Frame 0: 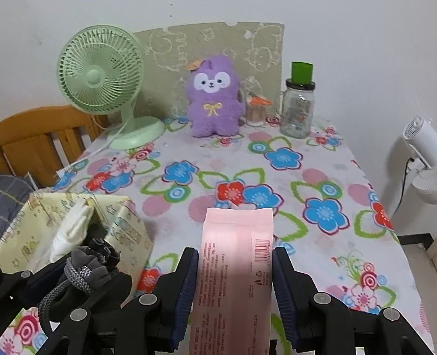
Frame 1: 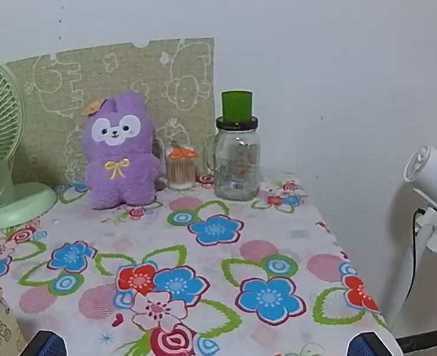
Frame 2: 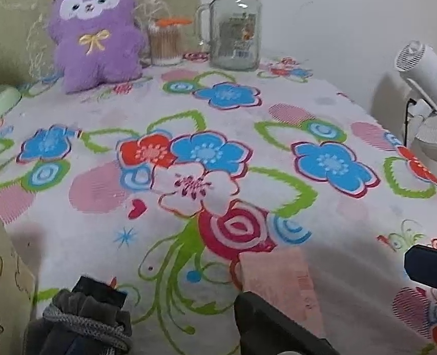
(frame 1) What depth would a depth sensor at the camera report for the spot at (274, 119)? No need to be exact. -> 75 centimeters.
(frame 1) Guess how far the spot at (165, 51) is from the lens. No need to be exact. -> 68 centimeters.
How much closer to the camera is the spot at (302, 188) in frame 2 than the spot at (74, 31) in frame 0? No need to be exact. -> 29 centimeters.
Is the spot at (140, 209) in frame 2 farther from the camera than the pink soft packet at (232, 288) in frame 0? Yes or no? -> Yes.
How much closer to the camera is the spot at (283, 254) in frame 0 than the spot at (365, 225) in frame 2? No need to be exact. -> 11 centimeters.
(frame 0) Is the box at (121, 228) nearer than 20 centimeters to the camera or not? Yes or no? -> No.
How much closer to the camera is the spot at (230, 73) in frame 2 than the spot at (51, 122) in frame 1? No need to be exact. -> 24 centimeters.
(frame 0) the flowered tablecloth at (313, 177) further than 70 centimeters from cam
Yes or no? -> No.
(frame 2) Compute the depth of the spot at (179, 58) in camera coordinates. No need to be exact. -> 51 centimeters.
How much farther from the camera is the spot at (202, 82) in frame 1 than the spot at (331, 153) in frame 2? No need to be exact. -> 42 centimeters.
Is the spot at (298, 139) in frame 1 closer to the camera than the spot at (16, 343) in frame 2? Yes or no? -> No.
